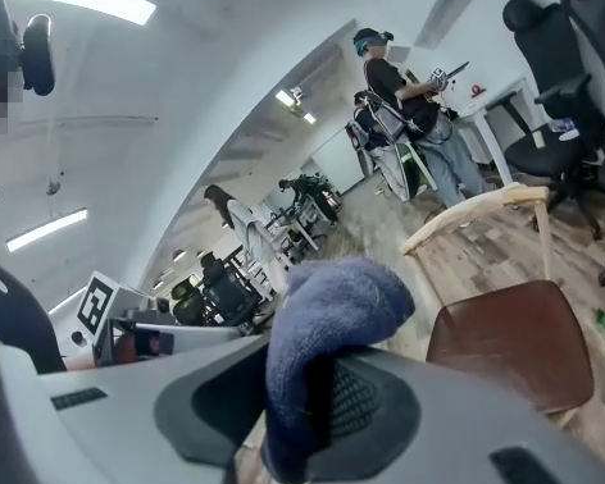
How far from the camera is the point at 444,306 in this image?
0.52 meters

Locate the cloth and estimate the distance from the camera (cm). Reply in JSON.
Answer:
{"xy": [322, 327], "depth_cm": 7.5}

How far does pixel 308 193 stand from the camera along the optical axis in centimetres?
435.3

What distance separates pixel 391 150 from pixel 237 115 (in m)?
2.04

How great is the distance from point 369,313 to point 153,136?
3700 mm

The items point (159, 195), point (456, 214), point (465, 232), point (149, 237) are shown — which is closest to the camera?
point (456, 214)

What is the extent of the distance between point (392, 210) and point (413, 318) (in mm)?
1996

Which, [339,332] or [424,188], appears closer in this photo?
[339,332]

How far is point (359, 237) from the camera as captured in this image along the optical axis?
9.172ft

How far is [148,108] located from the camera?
6.558 feet

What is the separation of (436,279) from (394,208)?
1836 millimetres

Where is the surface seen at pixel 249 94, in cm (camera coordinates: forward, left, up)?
(195.2, 61.7, 177.6)

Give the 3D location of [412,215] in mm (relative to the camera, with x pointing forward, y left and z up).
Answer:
(2130, -1297, 315)

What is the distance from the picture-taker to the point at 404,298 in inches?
3.63

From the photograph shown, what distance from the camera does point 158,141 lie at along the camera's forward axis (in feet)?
7.86

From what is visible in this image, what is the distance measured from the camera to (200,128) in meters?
2.24

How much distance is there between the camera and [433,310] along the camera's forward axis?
96.6cm

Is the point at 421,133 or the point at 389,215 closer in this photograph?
the point at 421,133
